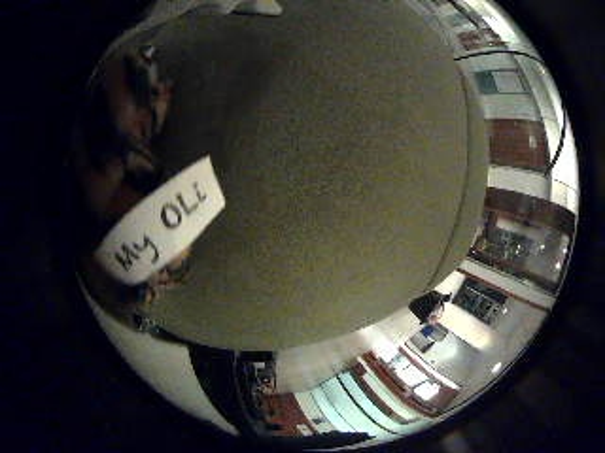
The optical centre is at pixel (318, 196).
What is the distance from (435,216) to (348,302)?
0.18 m

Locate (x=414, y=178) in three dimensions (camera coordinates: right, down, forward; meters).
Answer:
(0.107, -0.017, 0.140)

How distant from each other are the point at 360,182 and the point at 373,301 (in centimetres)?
17.7

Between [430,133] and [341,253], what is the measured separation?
0.589ft

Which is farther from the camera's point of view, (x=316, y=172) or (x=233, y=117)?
(x=316, y=172)

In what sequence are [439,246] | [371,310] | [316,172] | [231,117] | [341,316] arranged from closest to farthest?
[231,117] → [316,172] → [341,316] → [371,310] → [439,246]

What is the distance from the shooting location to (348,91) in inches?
3.69

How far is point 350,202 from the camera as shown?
0.11 m

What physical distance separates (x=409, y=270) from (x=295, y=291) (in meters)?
0.18

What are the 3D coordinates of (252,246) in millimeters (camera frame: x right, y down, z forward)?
(-47, 37, 89)

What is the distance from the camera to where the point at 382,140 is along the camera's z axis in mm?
113

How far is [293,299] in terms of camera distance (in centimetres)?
11.2

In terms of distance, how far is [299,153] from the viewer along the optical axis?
0.295 ft

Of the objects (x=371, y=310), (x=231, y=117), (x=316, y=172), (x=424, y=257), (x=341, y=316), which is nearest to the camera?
(x=231, y=117)

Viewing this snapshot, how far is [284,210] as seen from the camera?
3.67 inches

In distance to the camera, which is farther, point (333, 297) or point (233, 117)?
point (333, 297)

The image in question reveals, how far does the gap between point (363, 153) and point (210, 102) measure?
11.4cm

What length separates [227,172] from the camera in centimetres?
7.5

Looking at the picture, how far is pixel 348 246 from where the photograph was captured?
12.1 cm

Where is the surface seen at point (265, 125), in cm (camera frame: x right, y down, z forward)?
(-3.3, -4.2, 7.8)

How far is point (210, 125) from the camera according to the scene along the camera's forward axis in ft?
0.21

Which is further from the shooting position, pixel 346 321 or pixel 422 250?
pixel 422 250

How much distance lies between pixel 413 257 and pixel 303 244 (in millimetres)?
180
